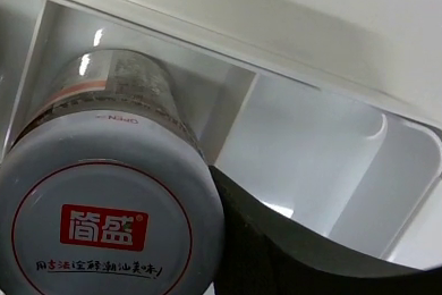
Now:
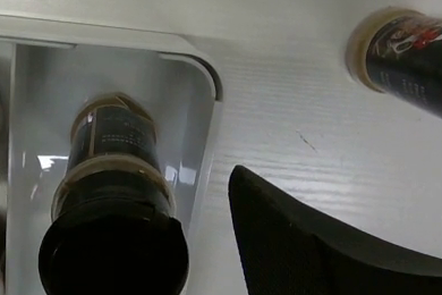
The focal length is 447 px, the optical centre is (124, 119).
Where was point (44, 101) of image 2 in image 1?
[227, 129]
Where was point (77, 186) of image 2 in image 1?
hidden
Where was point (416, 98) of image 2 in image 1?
out of view
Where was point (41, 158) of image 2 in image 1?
hidden
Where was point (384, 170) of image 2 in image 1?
out of view
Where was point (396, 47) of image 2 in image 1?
out of view
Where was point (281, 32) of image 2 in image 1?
out of view
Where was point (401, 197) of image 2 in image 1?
out of view
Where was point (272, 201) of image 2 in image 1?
on the gripper
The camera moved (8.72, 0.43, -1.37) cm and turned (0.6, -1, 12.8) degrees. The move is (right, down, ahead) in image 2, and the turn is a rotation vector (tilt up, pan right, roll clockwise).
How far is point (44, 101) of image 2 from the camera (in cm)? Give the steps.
In image 1: (227, 129)
Lens distortion: small
Without the rotation = (227, 129) rotated by (-0.6, 1, -12.8) degrees = (235, 110)
Parallax in x = 235 - 44 = 191 px
Pixels from centre = 235 - 124 = 111 px
Depth = (focal length * move right - pixels from centre * move ahead) / parallax = (447 * 8.72 - 111 * (-1.37)) / 191 = (3897.84 - (-152.07)) / 191 = 4049.91 / 191 = 21.2 cm
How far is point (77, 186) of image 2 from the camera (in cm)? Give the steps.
In image 1: hidden, so can't triangulate
Depth by eye ~ 12.8 cm
